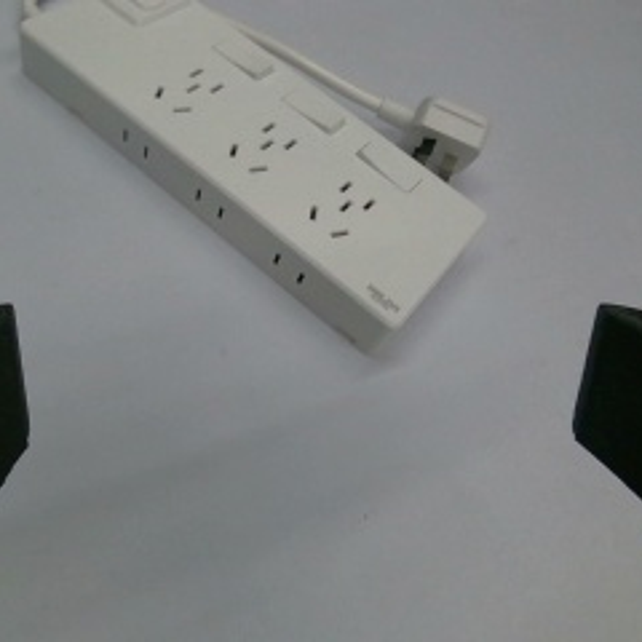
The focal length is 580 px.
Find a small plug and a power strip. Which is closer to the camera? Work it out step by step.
Small plug: at (445, 132), depth ~ 27.7 cm
Power strip: at (311, 193), depth ~ 24.5 cm
Depths: 24.5 < 27.7
Closer to the camera: power strip
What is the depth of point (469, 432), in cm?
23.3
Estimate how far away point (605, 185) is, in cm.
33.0
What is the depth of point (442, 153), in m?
0.287
